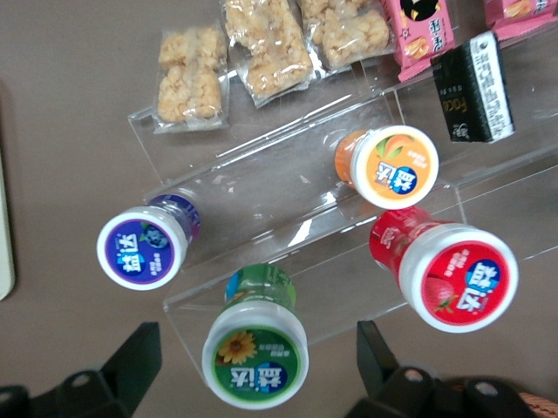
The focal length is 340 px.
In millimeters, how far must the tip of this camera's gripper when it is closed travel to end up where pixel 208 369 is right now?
43

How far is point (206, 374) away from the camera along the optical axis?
0.560 feet

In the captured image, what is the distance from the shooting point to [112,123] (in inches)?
14.44

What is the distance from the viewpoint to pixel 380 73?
1.172 ft

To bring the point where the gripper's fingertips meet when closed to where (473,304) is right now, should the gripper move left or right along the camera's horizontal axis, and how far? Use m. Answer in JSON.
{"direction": "right", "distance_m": 0.107}

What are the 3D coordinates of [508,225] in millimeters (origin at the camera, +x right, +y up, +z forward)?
(271, -19, 400)

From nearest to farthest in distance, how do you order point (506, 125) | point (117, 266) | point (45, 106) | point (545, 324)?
point (117, 266)
point (506, 125)
point (45, 106)
point (545, 324)

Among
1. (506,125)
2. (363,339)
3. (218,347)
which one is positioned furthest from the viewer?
(506,125)

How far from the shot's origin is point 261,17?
12.67 inches

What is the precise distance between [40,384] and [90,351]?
79mm

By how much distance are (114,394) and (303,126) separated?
1.025ft

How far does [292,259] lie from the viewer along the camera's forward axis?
0.39 metres

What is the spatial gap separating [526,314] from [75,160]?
580 millimetres

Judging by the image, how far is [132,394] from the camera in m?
0.11

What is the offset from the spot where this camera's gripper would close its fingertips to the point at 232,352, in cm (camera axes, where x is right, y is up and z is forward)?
(-1.6, -1.9, 1.4)

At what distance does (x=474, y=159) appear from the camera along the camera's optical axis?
38.2 cm

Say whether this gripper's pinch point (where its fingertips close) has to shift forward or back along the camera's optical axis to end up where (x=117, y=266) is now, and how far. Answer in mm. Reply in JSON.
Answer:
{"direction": "forward", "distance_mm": 66}

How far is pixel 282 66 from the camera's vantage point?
31.3 cm

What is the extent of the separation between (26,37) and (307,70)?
0.30 m

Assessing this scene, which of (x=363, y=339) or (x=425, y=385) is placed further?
(x=363, y=339)

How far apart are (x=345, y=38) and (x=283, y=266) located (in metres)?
0.24

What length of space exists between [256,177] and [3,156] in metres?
0.28

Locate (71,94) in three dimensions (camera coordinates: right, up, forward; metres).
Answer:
(-0.229, 0.125, 0.360)

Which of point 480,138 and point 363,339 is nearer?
point 363,339

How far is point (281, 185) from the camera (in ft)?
1.24

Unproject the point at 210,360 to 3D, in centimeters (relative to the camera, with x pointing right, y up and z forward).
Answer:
(-3.7, -7.7, 17.0)
